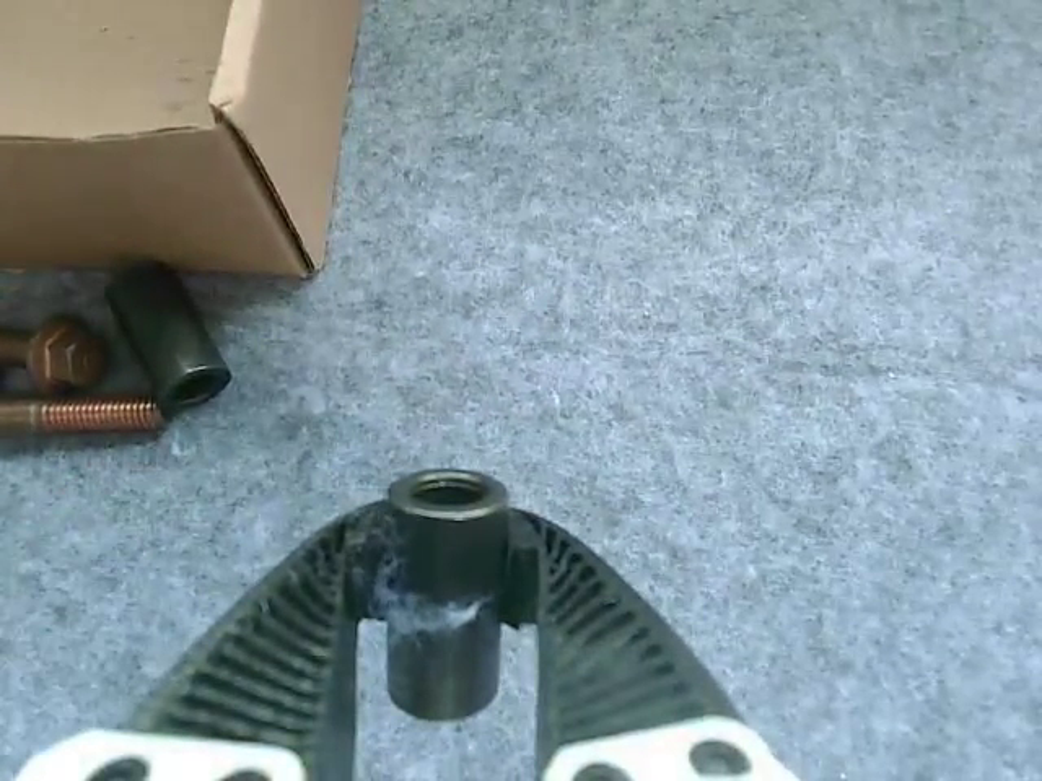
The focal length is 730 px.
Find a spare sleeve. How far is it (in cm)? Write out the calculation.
Location: (165, 339)
Edge pixels: (132, 266), (201, 402)
Size in the image = sqrt((201 - 132)^2 + (402 - 266)^2) = 153 px
Real size ≈ 3.8 cm
Depth = focal length * real size / size in the image = 730 * 3.8 / 153 = 18.1 cm
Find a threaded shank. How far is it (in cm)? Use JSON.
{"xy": [83, 418], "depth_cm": 18.2}
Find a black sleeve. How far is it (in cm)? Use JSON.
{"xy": [442, 619], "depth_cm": 10.8}
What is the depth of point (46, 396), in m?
0.185
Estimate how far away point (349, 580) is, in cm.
10.5
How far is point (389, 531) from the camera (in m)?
0.110
